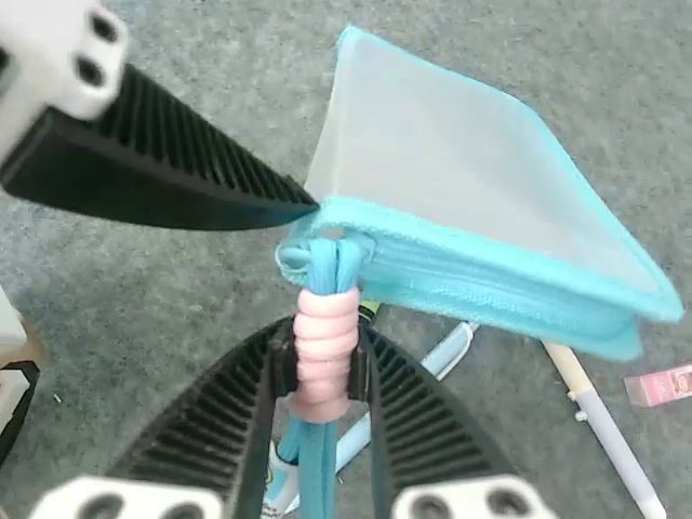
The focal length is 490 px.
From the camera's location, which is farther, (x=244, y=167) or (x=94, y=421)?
(x=94, y=421)

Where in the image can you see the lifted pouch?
(453, 174)

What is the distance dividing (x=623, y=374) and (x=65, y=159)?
304 millimetres

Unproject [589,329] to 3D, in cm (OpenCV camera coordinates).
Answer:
(7.8, 2.3, 16.5)

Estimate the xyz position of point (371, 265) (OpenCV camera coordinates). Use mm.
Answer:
(4, 2, 143)

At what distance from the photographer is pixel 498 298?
15.4 centimetres

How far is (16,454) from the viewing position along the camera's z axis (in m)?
0.231

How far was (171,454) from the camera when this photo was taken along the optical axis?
3.23 inches

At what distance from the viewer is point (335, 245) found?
0.382 feet

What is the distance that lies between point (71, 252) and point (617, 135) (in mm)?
343

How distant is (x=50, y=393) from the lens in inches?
9.43

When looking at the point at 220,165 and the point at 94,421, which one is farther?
the point at 94,421

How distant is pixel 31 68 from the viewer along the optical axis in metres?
0.072

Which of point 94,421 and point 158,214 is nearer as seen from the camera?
point 158,214

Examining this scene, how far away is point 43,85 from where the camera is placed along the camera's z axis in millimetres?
73

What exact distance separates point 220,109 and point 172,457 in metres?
0.247

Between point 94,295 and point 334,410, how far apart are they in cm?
18.6

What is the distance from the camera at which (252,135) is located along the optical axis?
29.0 cm
